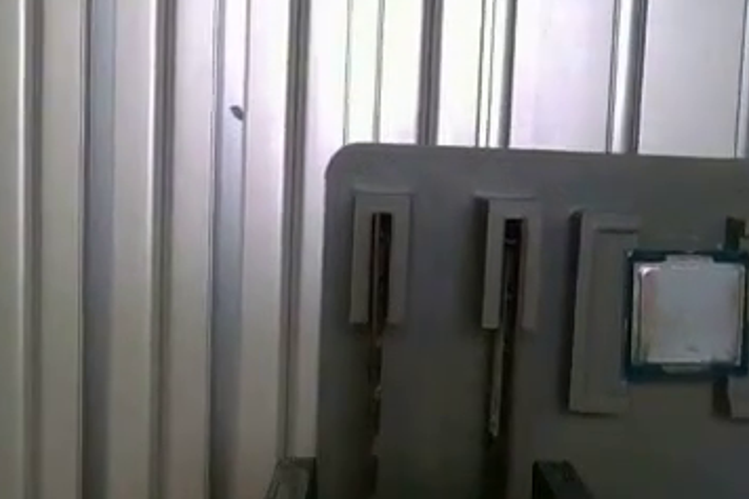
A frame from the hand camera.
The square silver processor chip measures 3.3 centimeters across.
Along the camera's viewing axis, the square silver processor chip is 23.5 centimeters out.
